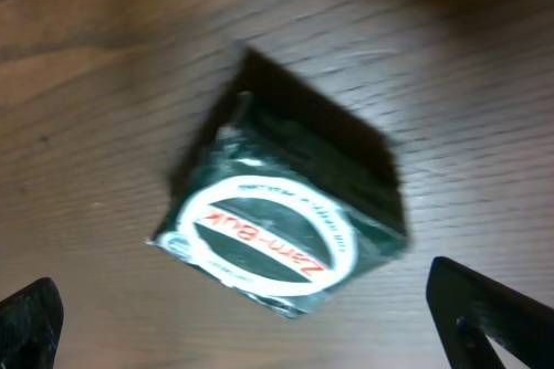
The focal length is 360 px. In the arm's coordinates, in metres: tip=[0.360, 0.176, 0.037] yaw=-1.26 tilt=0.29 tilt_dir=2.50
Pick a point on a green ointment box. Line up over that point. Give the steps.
Green ointment box: pixel (284, 220)
Spot straight below the gripper: (249, 241)
Gap right in the image ≈ 0.011 m
Gap up in the image ≈ 0.010 m
Image right, in the arm's axes = (cos(yaw), sin(yaw)) = (cos(-1.26), sin(-1.26)) = (0.306, -0.952)
Image up, in the arm's axes = (-sin(yaw), cos(yaw)) = (0.952, 0.306)
Move = gap right × image right + gap up × image up = 0.011 × (0.306, -0.952) + 0.010 × (0.952, 0.306) = (0.013, -0.007) m
Goal = tip + move = (0.360, 0.176) + (0.013, -0.007) = (0.373, 0.169) m
Distance to move = √(0.013² + (-0.007)²) = 0.015 m
Lined up before the move (within 0.02 m)? 0.015 < 0.02, so yes
